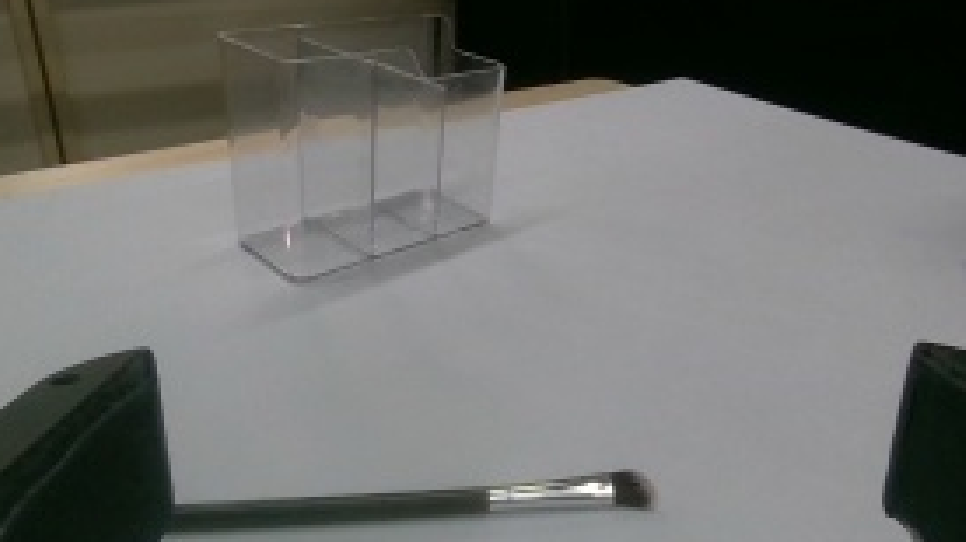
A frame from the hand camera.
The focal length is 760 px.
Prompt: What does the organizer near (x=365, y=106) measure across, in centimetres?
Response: Around 13.0 centimetres

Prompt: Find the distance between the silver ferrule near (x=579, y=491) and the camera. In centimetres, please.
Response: Around 24.3 centimetres

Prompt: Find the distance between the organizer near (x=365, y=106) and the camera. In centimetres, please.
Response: Around 32.8 centimetres

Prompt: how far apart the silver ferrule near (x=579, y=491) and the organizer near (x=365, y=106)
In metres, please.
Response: Around 0.187 metres

